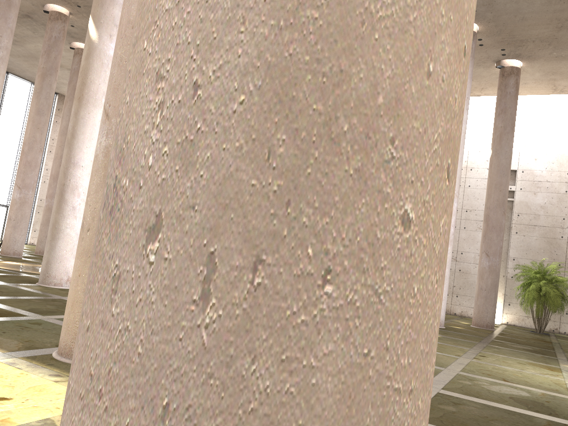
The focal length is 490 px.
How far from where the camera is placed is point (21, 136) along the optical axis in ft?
104

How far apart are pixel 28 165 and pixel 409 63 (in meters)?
21.8

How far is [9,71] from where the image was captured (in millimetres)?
30452

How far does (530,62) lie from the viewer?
1932cm

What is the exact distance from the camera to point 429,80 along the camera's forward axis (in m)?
0.90

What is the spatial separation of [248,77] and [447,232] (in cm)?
51

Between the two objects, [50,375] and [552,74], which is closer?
[50,375]

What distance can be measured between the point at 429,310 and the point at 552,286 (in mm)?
22094

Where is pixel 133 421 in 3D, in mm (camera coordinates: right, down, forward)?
(-244, 338, 799)

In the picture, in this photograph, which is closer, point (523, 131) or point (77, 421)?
point (77, 421)

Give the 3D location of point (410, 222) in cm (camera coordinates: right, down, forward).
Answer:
(23, 2, 87)

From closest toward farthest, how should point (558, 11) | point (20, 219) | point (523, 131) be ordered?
point (558, 11), point (20, 219), point (523, 131)

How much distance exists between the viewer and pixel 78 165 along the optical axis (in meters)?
12.0

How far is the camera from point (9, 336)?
608cm

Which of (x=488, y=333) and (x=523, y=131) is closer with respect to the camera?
(x=488, y=333)

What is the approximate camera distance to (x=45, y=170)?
109 ft

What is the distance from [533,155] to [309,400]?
1013 inches

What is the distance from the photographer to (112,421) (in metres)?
0.82

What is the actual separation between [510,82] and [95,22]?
50.2 feet

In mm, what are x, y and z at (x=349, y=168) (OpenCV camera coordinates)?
(109, -74, 817)

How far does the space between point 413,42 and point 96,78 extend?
12.7 m

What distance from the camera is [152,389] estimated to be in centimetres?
79

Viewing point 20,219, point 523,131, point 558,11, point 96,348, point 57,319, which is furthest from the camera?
point 523,131
